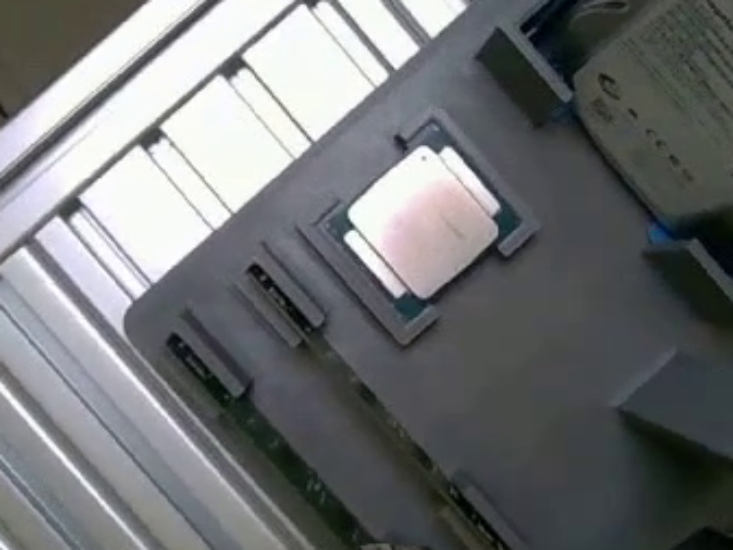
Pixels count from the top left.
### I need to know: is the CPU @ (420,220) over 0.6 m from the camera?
no

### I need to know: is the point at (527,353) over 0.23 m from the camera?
yes

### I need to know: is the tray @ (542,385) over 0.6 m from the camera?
no

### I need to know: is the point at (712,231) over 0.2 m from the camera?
yes

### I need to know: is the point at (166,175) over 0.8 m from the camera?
no

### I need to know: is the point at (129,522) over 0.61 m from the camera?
no

